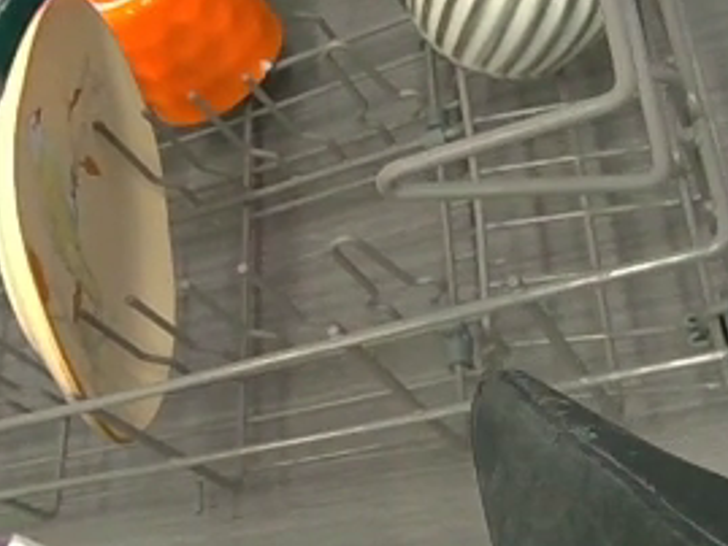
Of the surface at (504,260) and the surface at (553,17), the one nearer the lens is the surface at (553,17).
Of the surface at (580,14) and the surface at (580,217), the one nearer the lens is the surface at (580,14).
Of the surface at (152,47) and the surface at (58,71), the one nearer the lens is the surface at (58,71).
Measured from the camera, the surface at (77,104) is 486 millimetres away.
